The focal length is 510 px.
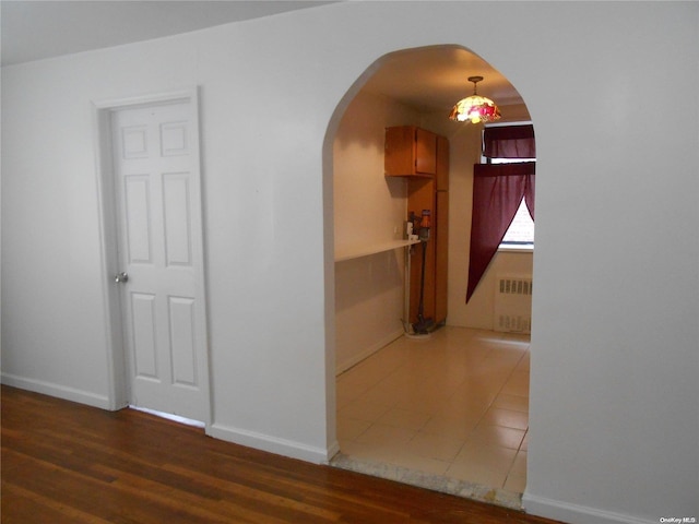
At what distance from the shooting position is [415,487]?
2609mm

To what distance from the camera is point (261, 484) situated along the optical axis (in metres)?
2.67

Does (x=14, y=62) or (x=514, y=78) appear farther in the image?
(x=14, y=62)

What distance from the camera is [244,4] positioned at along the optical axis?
8.48ft

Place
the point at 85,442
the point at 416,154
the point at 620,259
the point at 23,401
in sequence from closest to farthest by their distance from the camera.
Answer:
the point at 620,259
the point at 85,442
the point at 23,401
the point at 416,154

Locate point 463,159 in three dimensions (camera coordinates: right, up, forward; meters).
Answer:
(1.27, 1.14, 5.72)

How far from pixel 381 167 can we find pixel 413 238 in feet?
2.86

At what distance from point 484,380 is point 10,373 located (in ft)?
12.5

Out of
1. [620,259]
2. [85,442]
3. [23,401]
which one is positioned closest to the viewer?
[620,259]

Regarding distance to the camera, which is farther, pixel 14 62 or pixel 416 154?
pixel 416 154

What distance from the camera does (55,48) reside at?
3.30m

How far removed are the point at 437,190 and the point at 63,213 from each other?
3596mm

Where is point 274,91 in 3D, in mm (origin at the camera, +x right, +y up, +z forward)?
(-407, 931, 2799)

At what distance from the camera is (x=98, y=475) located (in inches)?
109

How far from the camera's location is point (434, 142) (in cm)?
531

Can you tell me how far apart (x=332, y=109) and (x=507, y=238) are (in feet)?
11.9

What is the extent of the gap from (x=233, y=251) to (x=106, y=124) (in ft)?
4.40

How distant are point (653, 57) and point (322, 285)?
181 centimetres

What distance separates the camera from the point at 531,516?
2377mm

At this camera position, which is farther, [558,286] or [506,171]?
[506,171]

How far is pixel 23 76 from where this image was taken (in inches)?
145

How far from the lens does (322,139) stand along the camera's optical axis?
2699mm

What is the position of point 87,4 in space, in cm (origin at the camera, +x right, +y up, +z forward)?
(-130, 128, 255)
